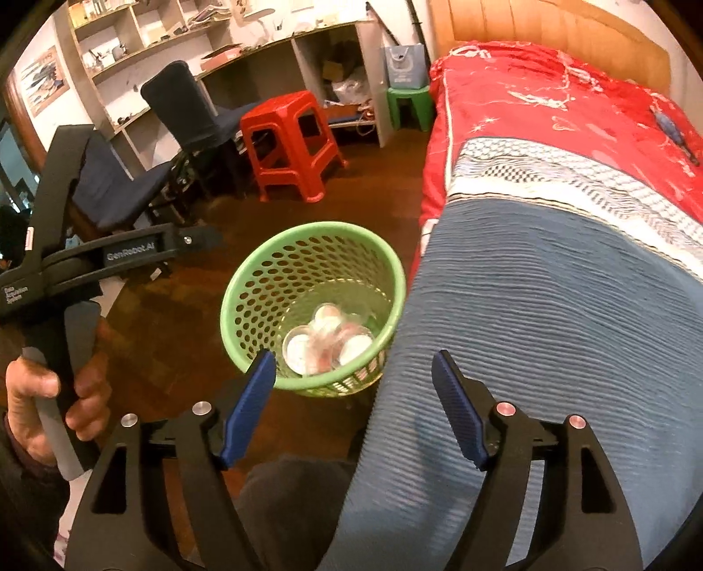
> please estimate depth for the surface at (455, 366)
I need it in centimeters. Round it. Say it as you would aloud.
Nine centimetres
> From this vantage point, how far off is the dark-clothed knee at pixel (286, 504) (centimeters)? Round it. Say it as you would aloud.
Nineteen centimetres
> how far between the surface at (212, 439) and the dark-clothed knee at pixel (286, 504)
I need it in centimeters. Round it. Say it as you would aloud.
Twenty-two centimetres
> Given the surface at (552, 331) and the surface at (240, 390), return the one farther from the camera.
The surface at (552, 331)
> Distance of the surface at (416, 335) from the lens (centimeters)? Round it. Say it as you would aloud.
Twenty centimetres
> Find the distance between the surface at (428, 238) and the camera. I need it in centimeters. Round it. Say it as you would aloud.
Twenty-nine centimetres
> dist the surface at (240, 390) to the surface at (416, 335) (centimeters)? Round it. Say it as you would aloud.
Fifteen centimetres
